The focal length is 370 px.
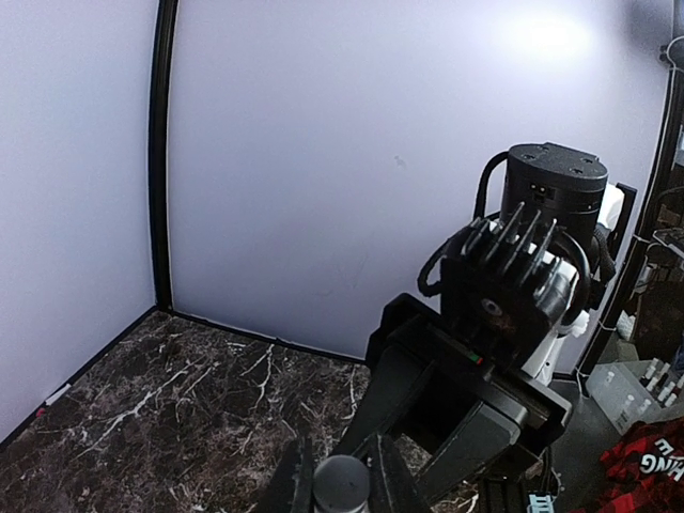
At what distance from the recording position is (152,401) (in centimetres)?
53.9

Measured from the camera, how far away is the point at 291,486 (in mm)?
66

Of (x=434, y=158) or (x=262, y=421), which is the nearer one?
(x=262, y=421)

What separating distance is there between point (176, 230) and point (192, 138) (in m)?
0.216

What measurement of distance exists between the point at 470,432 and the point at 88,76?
27.69 inches

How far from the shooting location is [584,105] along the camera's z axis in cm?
50.9

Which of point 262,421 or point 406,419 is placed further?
point 262,421

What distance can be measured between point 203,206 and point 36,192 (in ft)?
1.188

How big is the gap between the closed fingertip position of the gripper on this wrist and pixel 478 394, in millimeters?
66

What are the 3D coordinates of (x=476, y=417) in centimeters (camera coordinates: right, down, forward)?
(5.4, 6.0, 12.3)

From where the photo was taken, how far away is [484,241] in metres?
0.087

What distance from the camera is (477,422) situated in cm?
12.2

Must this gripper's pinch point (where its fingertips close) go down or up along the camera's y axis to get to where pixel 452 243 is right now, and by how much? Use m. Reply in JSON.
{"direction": "up", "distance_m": 0.058}

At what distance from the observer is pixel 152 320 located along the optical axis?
74.5 cm

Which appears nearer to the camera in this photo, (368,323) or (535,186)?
(535,186)

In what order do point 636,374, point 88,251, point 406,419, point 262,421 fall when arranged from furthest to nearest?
point 636,374 → point 88,251 → point 262,421 → point 406,419

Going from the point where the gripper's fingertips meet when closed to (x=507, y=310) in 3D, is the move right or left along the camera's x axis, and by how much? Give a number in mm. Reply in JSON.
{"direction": "right", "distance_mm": 42}

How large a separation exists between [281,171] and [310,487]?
659 millimetres

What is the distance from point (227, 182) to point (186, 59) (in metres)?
0.279

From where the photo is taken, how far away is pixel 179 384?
1.931ft

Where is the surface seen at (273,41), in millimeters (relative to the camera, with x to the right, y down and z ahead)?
(-112, -401, 593)

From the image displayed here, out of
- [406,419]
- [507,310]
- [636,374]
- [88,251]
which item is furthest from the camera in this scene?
[636,374]

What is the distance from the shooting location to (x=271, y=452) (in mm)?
493

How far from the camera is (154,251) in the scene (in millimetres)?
790

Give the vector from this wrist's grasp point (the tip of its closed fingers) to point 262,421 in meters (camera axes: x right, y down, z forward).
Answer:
(-0.117, 0.210, 0.454)

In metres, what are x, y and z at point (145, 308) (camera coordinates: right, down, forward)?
(-0.448, 0.120, 0.794)

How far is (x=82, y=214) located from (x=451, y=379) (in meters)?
0.665
